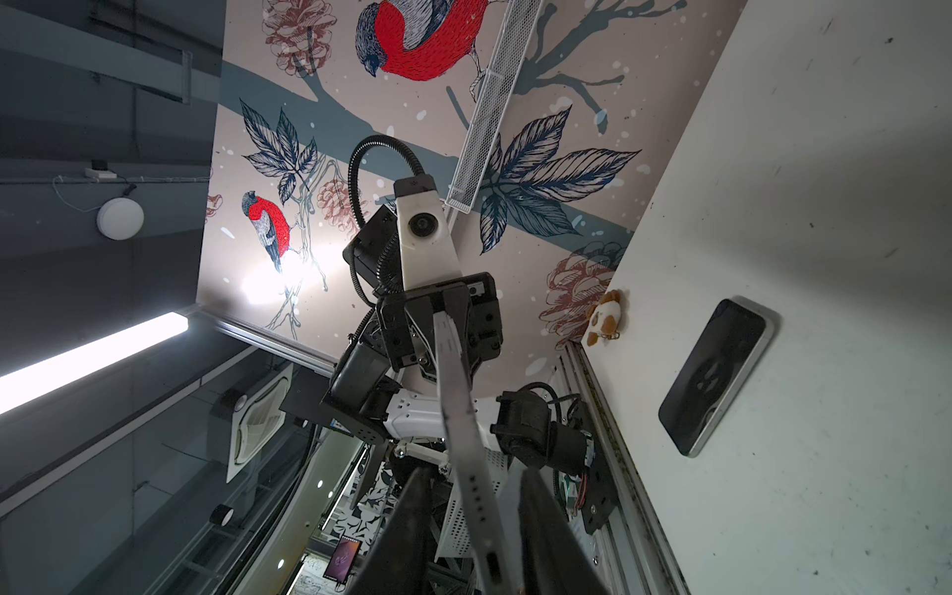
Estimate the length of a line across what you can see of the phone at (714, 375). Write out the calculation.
Physical size ≈ 6.2 cm
Opposite edges: (687, 359), (738, 390)
Size in pixels = √((738 − 687)² + (390 − 359)²) = 60 px
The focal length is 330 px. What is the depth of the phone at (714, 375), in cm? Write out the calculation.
Depth = focal length × physical size / size in pixels = 330 × 6.2 / 60 = 34.1 cm
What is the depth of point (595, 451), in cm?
48.2
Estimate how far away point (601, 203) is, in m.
0.713
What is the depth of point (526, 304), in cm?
79.7
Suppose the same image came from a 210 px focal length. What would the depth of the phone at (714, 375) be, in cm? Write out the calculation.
Depth = focal length × physical size / size in pixels = 210 × 6.2 / 60 = 21.7 cm
